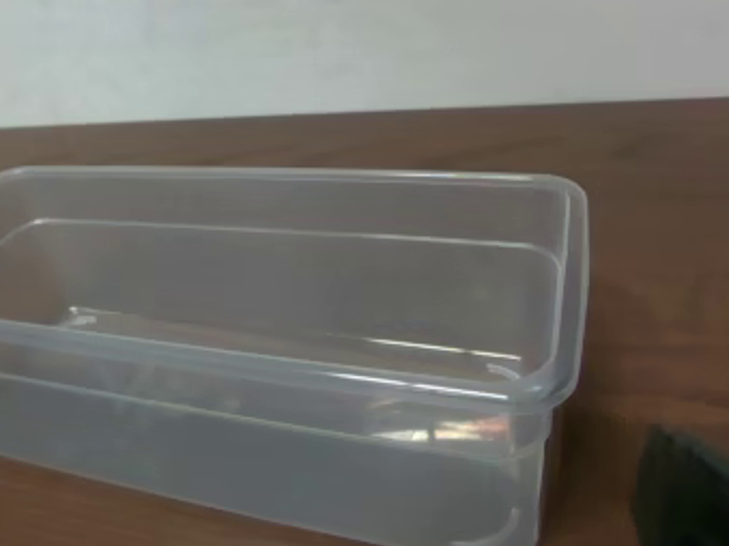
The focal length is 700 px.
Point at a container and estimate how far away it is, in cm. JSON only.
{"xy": [127, 280], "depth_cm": 40.4}
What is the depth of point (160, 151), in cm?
64.6
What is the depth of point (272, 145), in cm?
61.3
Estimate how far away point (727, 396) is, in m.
0.297
